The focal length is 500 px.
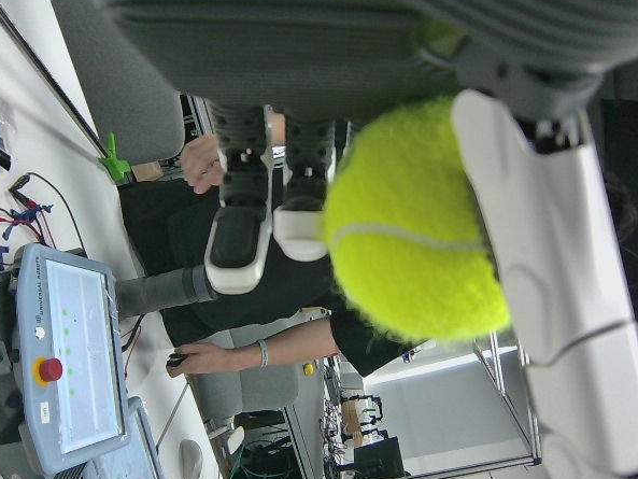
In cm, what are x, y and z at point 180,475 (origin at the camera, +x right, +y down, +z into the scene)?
(-31.9, 54.1, 113.5)

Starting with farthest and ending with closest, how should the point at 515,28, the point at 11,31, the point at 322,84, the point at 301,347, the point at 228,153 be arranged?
the point at 301,347
the point at 11,31
the point at 228,153
the point at 322,84
the point at 515,28

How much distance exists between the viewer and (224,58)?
0.294 ft

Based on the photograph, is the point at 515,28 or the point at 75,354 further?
the point at 75,354

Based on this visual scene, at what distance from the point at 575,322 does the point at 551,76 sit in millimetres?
36

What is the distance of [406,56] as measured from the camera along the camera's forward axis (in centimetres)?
8.6

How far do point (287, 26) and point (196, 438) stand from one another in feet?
4.47

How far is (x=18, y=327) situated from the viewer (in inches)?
23.32

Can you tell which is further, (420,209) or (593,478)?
(420,209)

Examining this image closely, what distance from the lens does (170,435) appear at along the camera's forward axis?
1.14 m

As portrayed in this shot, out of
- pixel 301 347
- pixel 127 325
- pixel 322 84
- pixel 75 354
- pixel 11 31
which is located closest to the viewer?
pixel 322 84

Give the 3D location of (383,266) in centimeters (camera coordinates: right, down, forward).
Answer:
(1.5, 0.6, 11.7)

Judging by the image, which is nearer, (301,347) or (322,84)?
(322,84)

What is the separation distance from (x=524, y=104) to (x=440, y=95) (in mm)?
28

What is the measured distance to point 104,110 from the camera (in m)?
1.29

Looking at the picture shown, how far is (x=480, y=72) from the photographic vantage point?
0.07 m

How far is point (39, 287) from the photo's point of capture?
25.10 inches

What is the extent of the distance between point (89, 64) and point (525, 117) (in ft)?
4.49

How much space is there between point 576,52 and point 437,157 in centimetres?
3.9

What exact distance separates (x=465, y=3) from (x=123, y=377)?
2.766ft

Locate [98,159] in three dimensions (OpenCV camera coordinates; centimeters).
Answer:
(-49.4, -17.9, 110.9)

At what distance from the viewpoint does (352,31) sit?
0.08 m

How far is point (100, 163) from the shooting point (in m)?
1.12
